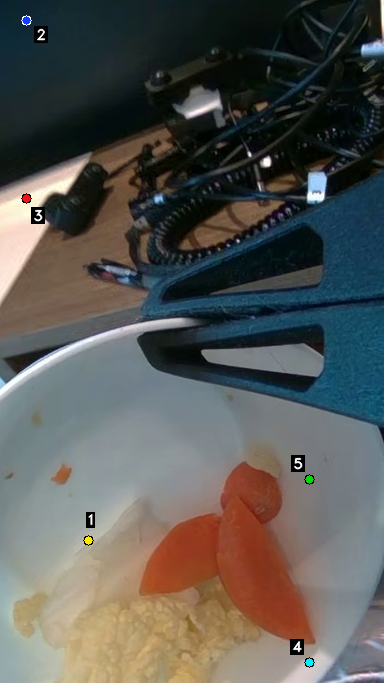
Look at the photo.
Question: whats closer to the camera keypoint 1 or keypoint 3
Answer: keypoint 1

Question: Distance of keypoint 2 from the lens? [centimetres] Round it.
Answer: 70

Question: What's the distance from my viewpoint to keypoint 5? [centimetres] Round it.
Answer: 16

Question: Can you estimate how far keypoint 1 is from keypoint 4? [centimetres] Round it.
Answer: 7

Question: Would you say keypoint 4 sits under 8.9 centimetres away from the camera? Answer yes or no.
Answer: No.

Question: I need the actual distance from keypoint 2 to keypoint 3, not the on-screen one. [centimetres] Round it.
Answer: 22

